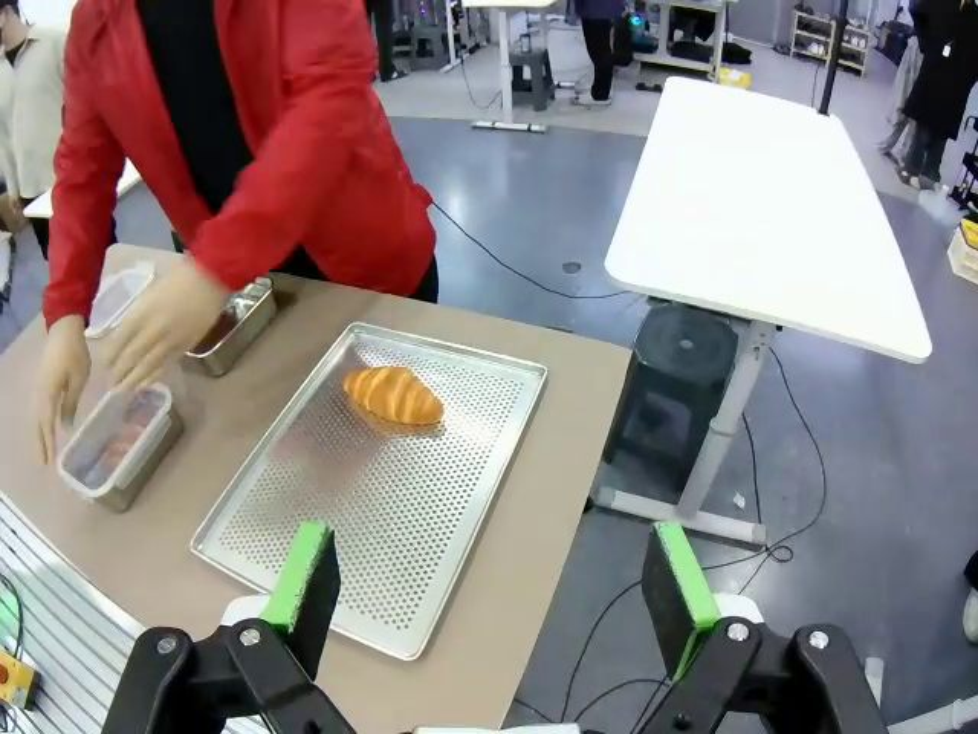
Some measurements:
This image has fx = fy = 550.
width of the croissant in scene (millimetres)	66
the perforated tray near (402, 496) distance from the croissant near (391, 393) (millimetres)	127
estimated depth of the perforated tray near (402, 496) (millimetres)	615
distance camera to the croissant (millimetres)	664
